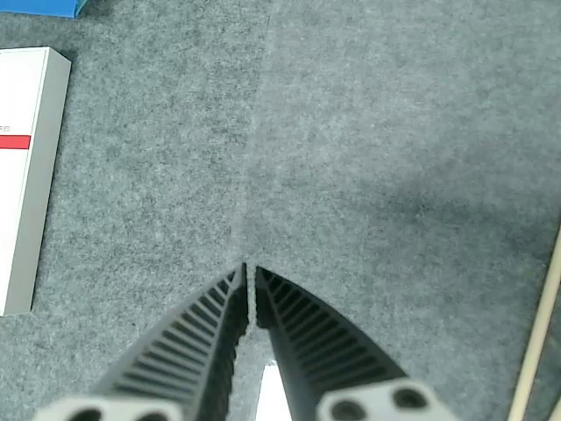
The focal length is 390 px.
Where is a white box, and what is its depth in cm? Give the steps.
Position in the image: (27, 167)
Opposite edges: (35, 47), (35, 281)
Size in pixels = 281 - 47 = 234 px
Physical size ≈ 16.4 cm
Distance from the camera = focal length · physical size / size in pixels = 390 · 16.4 / 234 = 27.3 cm
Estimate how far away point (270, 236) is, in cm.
24.2
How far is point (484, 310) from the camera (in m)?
0.208
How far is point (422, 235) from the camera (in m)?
0.220
